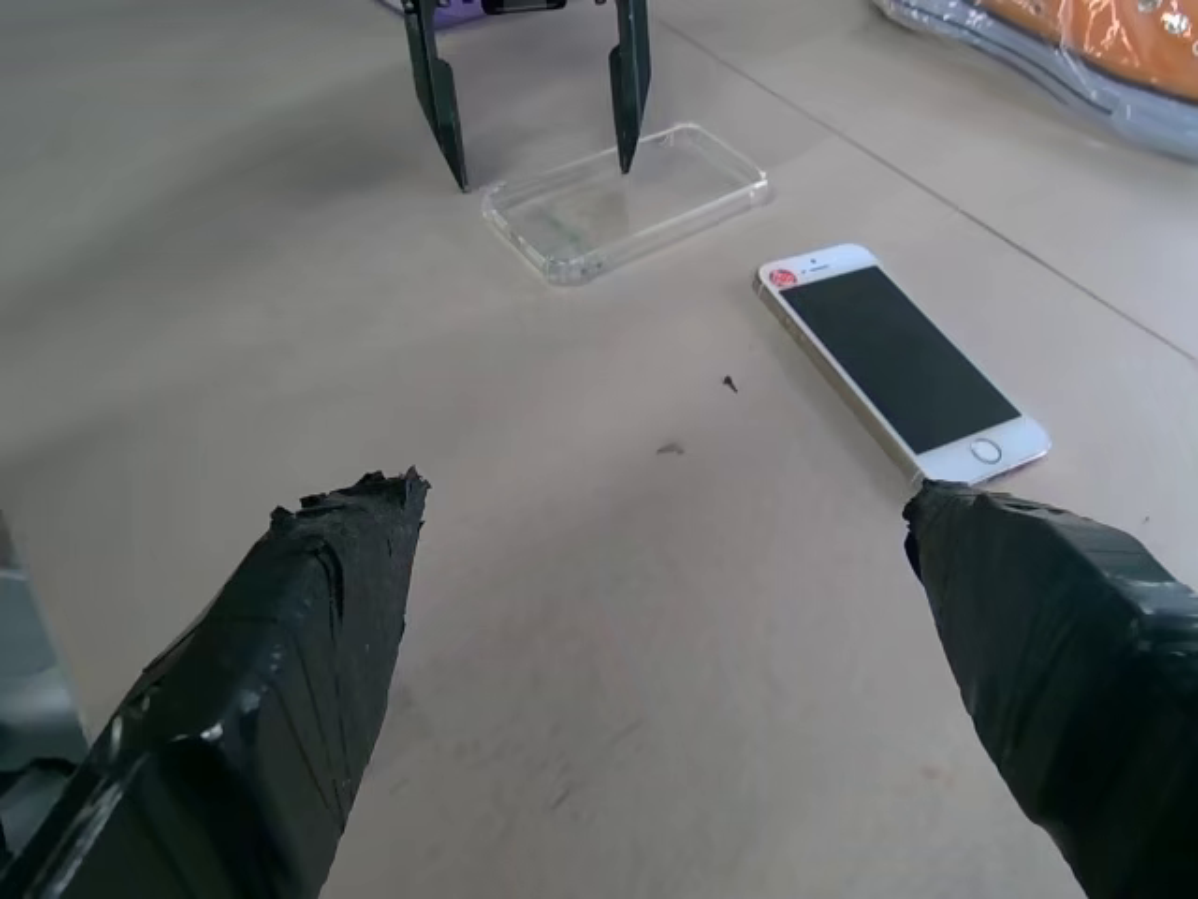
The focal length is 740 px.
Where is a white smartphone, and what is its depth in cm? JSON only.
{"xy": [912, 388], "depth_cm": 26.9}
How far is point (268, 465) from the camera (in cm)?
24.3
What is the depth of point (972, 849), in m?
0.18
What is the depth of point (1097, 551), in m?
0.07
